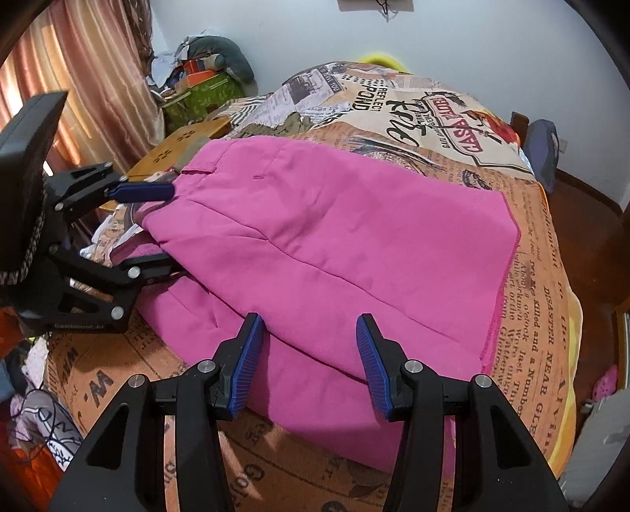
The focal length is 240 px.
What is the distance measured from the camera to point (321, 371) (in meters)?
0.11

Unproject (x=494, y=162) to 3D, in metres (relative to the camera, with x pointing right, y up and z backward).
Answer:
(0.287, 0.152, -0.270)

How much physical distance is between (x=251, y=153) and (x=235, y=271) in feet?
0.44

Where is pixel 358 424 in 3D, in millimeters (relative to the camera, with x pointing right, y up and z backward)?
(23, -75, -92)

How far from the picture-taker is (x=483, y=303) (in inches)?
5.82

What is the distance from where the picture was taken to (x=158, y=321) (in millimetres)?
121

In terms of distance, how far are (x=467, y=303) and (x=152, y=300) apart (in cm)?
21.5

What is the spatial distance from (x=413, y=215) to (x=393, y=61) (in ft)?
4.60

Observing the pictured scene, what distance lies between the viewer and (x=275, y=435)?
89 mm

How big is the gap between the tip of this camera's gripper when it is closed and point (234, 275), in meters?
0.05

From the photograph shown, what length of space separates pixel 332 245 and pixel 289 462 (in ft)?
0.43

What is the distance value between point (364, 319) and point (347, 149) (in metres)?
0.25

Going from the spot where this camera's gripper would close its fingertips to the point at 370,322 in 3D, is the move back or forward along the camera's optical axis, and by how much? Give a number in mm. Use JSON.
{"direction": "back", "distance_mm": 22}

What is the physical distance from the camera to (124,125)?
1143mm

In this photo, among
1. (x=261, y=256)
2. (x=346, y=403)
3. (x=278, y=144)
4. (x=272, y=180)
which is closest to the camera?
(x=346, y=403)

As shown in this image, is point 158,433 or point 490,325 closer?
point 158,433

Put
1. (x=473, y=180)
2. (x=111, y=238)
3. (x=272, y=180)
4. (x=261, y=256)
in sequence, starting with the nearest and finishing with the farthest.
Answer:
(x=261, y=256) → (x=272, y=180) → (x=473, y=180) → (x=111, y=238)

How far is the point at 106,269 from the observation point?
0.10m

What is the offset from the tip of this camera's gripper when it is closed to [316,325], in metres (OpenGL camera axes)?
(0.003, 0.004, 0.008)

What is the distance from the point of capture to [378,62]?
3.296ft

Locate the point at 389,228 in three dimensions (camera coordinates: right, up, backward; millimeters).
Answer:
(62, 24, -177)

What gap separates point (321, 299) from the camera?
13.3cm

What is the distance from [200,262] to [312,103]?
1.903 feet

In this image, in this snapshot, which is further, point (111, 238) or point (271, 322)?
point (111, 238)

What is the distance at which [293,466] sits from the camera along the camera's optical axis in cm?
8.0

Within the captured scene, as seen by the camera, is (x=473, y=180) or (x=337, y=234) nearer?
(x=337, y=234)

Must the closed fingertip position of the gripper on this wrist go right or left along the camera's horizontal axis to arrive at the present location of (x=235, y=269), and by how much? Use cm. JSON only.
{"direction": "left", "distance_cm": 4.3}
